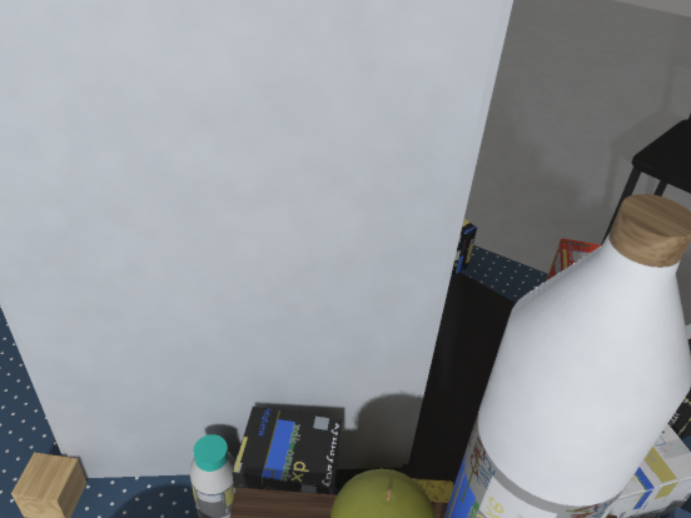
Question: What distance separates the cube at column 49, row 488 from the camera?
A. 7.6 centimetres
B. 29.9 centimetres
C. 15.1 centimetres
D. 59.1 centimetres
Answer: D

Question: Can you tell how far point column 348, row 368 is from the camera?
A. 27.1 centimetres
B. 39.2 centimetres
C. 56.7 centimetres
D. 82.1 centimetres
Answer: C

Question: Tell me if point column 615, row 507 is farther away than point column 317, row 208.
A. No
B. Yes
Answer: B

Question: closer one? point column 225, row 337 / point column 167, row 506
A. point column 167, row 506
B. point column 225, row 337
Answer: B

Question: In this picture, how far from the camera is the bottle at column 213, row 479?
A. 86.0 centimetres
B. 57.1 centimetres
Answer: B

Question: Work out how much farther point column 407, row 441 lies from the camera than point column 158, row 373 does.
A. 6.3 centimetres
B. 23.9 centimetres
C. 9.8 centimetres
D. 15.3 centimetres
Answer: C

